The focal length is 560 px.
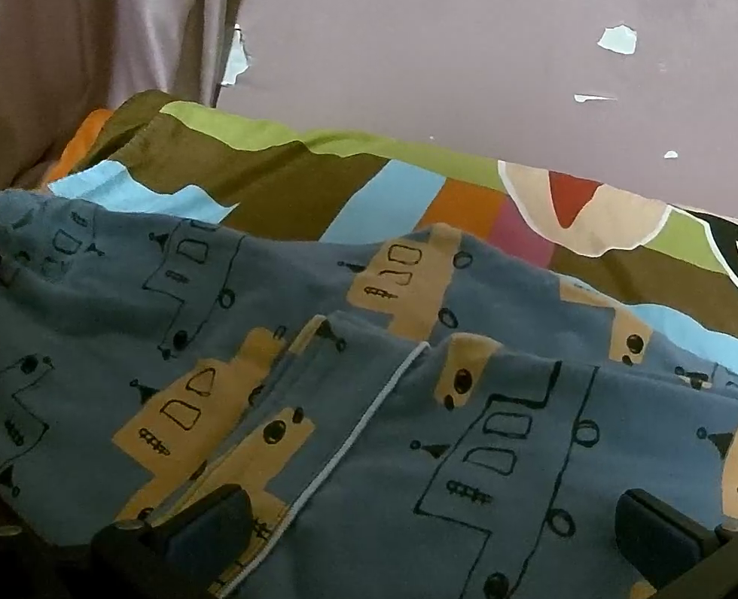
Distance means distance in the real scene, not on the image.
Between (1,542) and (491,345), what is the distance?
15.9 cm

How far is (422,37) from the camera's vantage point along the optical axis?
411 millimetres

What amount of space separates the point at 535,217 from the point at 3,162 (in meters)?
0.45

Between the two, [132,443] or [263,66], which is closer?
[132,443]

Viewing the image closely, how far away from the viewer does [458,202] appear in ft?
1.08

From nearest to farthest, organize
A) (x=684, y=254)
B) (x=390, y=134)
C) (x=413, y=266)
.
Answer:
(x=413, y=266) → (x=684, y=254) → (x=390, y=134)

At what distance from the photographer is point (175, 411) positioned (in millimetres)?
199

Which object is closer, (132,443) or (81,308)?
(132,443)

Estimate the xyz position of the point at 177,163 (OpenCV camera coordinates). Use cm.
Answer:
(-14.2, -10.1, 39.0)

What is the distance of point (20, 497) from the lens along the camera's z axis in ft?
0.52

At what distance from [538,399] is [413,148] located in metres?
0.26

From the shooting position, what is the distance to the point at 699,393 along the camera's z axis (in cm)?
16.3

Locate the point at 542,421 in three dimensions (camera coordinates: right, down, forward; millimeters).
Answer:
(56, 39, 174)

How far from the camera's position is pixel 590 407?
17.3 cm

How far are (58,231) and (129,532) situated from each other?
23.4cm

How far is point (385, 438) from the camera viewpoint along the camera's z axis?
17.6 cm

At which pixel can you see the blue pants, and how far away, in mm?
[443, 396], 184 mm

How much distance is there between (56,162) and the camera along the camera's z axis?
466mm
